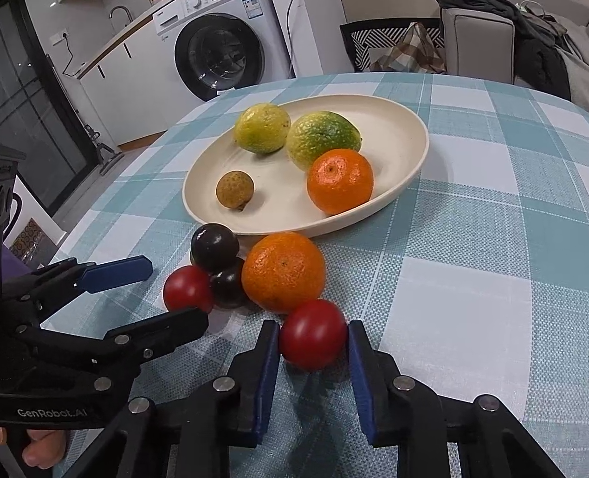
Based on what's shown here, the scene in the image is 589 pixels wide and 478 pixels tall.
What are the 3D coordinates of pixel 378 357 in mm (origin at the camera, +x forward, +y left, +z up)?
(91, -29, -41)

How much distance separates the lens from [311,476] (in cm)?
8.8

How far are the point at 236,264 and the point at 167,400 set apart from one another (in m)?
0.09

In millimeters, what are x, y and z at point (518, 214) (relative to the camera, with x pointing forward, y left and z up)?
(144, -145, 19)

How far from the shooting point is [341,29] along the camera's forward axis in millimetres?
1147

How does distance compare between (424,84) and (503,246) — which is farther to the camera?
(424,84)

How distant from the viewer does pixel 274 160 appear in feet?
0.82

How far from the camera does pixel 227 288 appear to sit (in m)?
0.15

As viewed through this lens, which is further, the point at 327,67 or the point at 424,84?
the point at 327,67

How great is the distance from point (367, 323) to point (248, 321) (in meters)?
0.06

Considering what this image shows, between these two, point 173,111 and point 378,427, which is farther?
point 173,111

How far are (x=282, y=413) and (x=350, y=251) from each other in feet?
0.32

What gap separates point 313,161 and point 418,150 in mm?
74

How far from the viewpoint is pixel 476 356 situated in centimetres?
10.2

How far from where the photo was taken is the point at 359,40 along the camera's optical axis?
121.8 cm

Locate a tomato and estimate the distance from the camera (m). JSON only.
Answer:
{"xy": [312, 333], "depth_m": 0.107}

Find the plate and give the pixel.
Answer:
(409, 163)

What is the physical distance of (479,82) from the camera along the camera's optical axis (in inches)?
11.63

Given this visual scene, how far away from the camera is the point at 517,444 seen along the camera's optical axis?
41 mm
